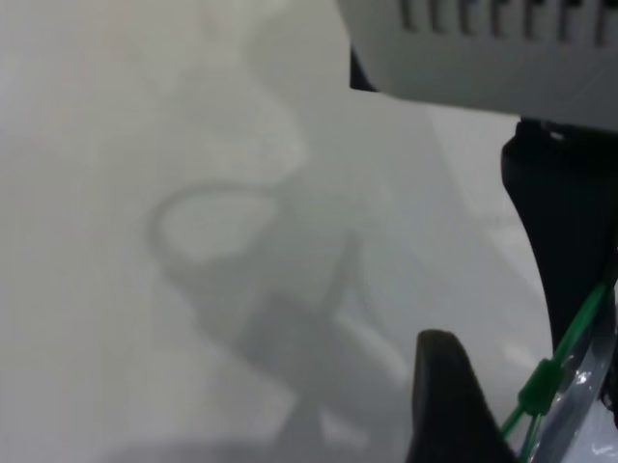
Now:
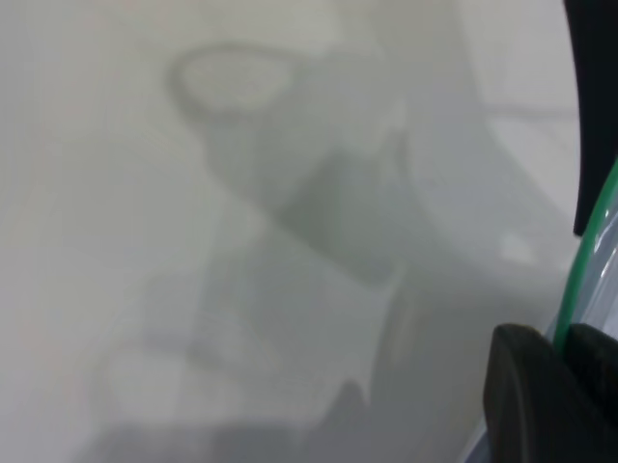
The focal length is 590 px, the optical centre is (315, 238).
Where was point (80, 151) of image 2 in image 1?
[7, 227]
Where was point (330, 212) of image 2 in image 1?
[257, 277]
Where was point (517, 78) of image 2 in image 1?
[444, 137]
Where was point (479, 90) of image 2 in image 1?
[407, 150]
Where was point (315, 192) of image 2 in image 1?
[242, 257]
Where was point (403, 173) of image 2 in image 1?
[330, 234]
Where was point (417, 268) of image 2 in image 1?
[342, 330]
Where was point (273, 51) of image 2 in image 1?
[204, 119]
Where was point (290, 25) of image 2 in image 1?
[221, 93]
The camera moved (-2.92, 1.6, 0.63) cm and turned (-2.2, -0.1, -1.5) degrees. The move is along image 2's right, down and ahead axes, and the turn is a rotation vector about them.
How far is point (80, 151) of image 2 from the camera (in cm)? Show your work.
Match in image 1: (7, 227)
Lens distortion: small
Without the rotation = (7, 227) rotated by (2.2, 0.1, 1.5) degrees = (8, 196)
Parallax in x = 8 - 80 = -72 px
Pixels from centre = 8 - 315 = -307 px
Depth = (focal length * move right - pixels from centre * move ahead) / parallax = (590 * (-2.92) - (-307) * 0.63) / (-72) = (-1722.8 - (-193.41)) / (-72) = -1529.39 / (-72) = 21.2 cm
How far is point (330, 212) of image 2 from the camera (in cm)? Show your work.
Match in image 1: (257, 277)
Lens distortion: small
Without the rotation = (257, 277) rotated by (2.2, 0.1, 1.5) degrees = (257, 253)
Parallax in x = 257 - 330 = -73 px
Pixels from centre = 257 - 315 = -58 px
Depth = (focal length * move right - pixels from centre * move ahead) / parallax = (590 * (-2.92) - (-58) * 0.63) / (-73) = (-1722.8 - (-36.54)) / (-73) = -1686.26 / (-73) = 23.1 cm
